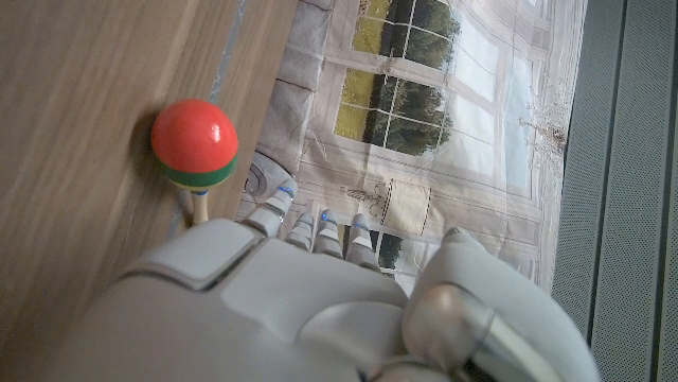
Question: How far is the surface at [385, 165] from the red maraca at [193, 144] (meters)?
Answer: approx. 0.45 m

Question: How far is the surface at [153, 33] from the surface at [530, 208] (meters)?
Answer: approx. 0.79 m

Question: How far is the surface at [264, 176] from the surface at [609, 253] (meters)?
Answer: approx. 1.53 m

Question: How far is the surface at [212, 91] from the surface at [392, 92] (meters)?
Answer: approx. 0.42 m

